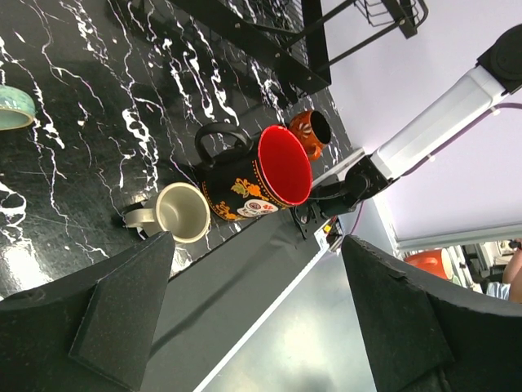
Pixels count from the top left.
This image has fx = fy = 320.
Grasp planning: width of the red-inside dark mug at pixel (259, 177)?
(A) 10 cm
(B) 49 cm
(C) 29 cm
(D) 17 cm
A
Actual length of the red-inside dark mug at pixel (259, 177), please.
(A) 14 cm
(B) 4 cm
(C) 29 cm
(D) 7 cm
A
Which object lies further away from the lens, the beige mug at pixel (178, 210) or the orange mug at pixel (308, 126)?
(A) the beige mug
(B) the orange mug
B
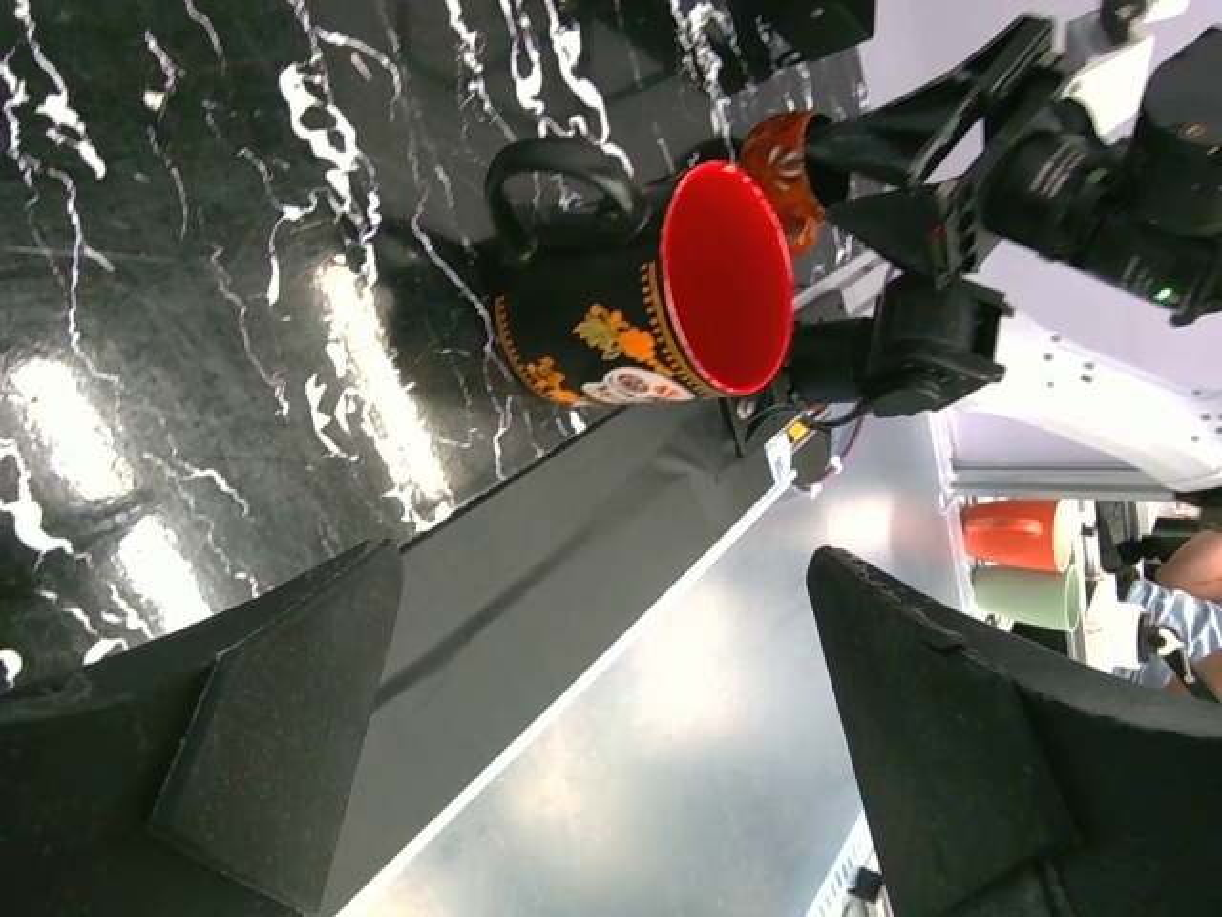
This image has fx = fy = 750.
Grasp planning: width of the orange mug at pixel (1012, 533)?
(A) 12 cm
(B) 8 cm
B
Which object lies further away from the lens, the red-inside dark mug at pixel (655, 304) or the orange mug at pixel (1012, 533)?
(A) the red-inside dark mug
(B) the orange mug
B
